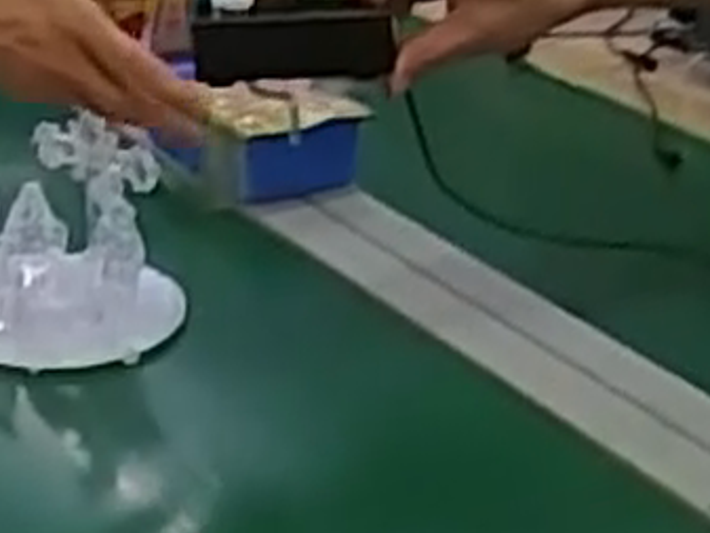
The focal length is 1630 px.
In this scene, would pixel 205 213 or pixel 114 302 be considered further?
pixel 205 213

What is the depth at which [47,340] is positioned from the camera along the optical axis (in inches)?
34.17

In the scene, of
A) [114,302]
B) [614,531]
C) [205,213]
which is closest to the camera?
[614,531]

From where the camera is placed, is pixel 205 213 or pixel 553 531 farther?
pixel 205 213

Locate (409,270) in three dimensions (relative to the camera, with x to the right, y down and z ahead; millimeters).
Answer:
(34, 3, 1021)

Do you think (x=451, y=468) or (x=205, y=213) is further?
(x=205, y=213)

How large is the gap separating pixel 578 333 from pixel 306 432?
0.190 m

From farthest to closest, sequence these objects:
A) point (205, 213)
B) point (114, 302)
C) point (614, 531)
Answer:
1. point (205, 213)
2. point (114, 302)
3. point (614, 531)

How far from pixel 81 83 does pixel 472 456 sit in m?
0.261

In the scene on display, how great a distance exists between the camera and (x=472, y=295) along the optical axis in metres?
0.982

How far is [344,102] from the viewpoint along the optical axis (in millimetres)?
1028

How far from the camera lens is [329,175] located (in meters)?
1.061

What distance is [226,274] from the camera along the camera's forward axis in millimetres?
968

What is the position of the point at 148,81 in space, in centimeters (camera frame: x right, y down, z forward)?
(-9.7, -8.8, 77.8)

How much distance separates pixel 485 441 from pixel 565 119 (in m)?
0.653

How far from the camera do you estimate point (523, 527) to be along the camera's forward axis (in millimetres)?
812

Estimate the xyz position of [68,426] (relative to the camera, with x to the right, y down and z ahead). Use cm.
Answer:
(-14.7, 8.2, 85.5)

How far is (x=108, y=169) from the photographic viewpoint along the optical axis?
89.5cm

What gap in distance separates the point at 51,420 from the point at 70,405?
12 mm

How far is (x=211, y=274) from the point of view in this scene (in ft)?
3.187

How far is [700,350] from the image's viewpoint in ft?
3.283

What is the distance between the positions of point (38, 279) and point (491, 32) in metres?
0.284

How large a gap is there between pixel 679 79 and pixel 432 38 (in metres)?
0.546
